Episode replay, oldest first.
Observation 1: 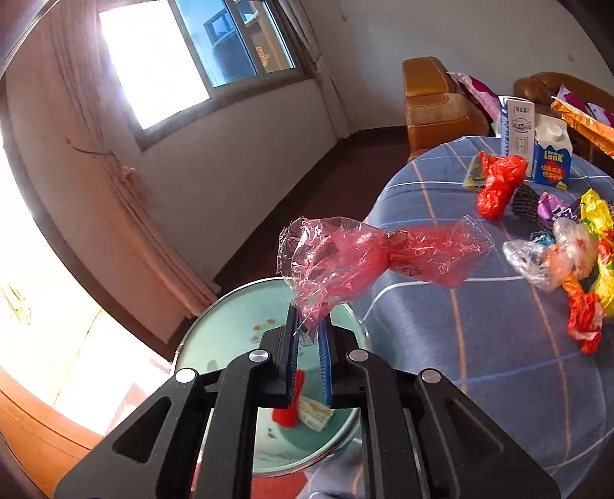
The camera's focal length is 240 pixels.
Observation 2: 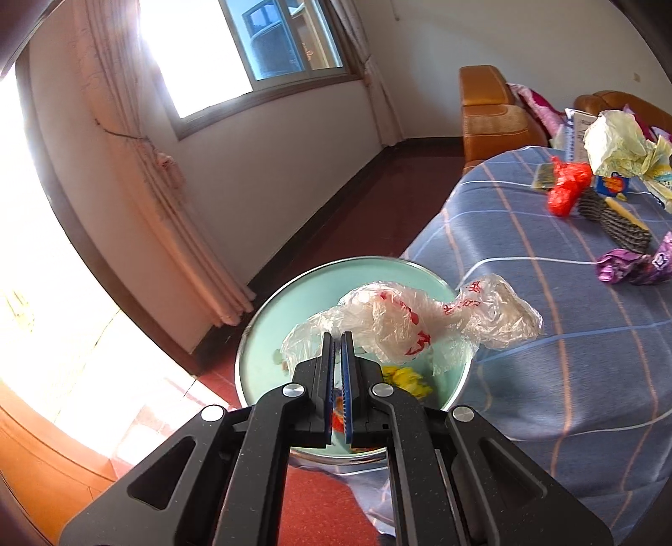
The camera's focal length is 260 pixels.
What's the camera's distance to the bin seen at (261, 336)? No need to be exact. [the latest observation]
0.26 metres

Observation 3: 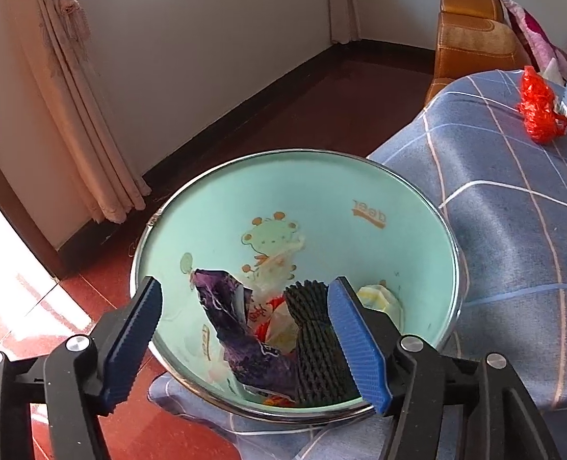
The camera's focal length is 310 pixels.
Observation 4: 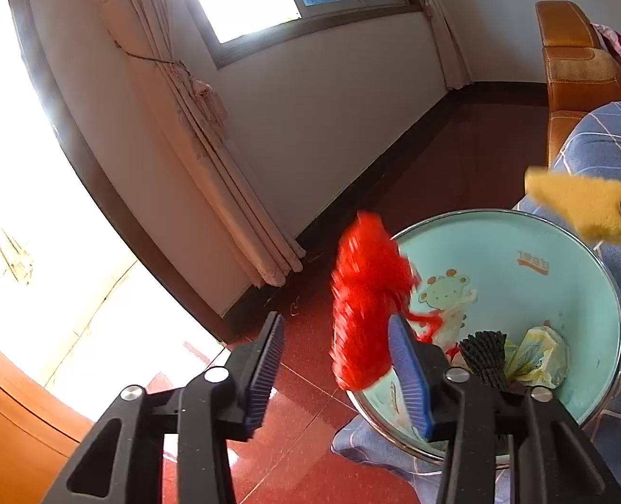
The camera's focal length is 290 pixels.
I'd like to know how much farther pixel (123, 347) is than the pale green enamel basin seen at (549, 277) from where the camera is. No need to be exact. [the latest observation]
1.21 metres

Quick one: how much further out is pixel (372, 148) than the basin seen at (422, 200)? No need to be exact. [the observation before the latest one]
1.10 metres

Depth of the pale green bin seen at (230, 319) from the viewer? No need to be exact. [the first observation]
0.28 metres

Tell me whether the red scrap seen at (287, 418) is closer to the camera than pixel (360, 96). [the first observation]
yes

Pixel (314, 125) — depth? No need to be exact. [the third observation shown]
1.48 metres

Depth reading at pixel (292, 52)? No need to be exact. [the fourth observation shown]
0.98 metres

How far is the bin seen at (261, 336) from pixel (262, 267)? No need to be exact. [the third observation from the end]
1.04 metres

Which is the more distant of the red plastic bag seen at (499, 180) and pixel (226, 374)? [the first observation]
the red plastic bag seen at (499, 180)

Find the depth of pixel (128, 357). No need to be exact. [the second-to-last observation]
0.07 metres

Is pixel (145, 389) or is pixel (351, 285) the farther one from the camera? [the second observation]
pixel (145, 389)

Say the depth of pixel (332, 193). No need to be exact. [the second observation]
1.68 metres

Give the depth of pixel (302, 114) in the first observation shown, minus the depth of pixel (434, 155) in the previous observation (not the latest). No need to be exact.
1.46 metres

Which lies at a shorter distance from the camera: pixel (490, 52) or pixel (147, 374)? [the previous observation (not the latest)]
pixel (147, 374)

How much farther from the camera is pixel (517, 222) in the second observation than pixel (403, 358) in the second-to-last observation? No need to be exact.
0.16 metres

